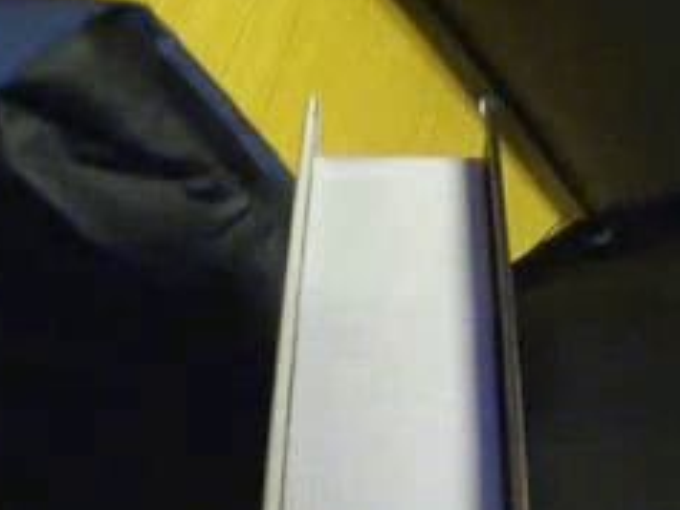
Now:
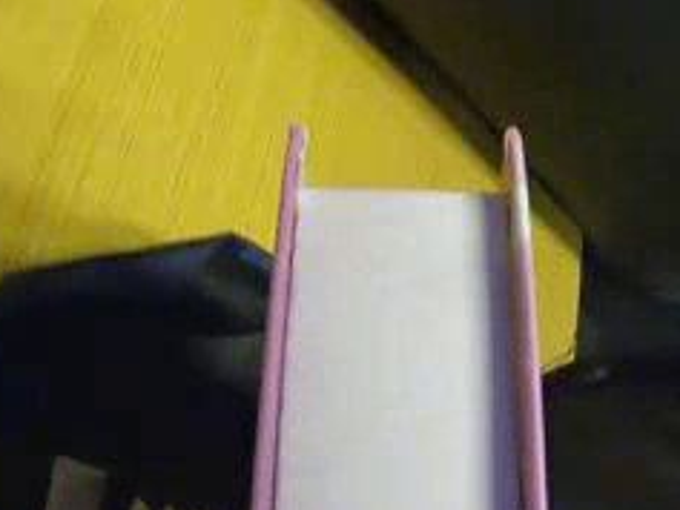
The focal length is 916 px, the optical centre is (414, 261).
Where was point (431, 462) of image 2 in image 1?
moved
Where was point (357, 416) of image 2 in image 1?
moved
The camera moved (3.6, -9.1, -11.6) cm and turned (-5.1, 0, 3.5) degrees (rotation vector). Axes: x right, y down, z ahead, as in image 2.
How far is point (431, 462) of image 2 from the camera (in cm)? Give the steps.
Match in image 1: it moved, so can't triangulate
Depth ≈ 11.5 cm
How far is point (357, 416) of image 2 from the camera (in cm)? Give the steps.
Match in image 1: it moved, so can't triangulate
Depth ≈ 12.0 cm
